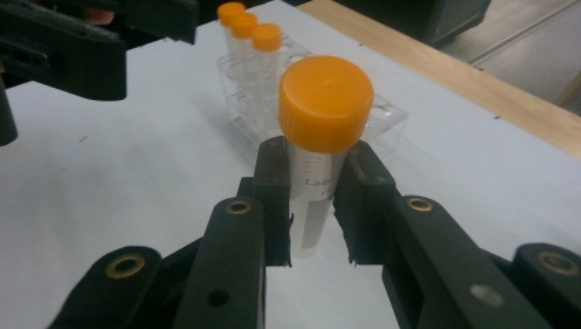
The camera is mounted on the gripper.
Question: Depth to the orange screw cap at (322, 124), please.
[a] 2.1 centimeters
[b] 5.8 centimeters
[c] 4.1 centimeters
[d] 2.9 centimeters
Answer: b

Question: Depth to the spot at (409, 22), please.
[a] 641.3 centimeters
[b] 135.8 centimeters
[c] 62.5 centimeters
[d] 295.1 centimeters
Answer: b

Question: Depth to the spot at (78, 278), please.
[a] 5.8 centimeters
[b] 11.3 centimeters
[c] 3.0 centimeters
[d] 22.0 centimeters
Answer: d

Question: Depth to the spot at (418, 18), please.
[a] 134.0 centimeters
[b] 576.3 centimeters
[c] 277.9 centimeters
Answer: a

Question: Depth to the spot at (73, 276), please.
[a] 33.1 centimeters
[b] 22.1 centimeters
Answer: b

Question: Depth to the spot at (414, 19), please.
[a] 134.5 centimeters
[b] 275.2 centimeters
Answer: a

